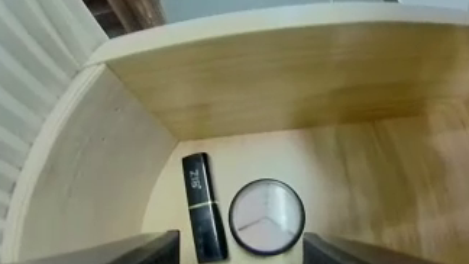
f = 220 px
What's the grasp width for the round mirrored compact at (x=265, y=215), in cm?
5.1 centimetres, roughly.
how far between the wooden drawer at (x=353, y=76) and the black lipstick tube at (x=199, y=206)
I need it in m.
roughly 0.131 metres
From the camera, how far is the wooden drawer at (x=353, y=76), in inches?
It's roughly 4.6 inches from the lens.
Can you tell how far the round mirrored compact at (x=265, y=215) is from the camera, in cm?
14.0 centimetres or so.
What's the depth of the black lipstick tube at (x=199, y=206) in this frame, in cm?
Roughly 14.6 centimetres.
